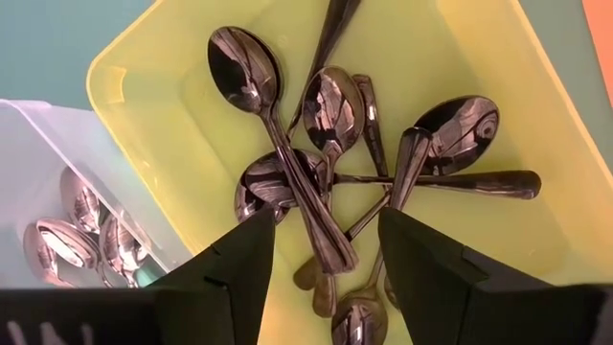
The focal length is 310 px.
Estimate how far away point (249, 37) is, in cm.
17.5
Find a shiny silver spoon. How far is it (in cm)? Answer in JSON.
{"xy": [67, 240], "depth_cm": 24.6}
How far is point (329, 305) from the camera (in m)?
0.214
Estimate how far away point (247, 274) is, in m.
0.069
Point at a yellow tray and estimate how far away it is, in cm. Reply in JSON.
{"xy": [442, 49], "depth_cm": 17.5}
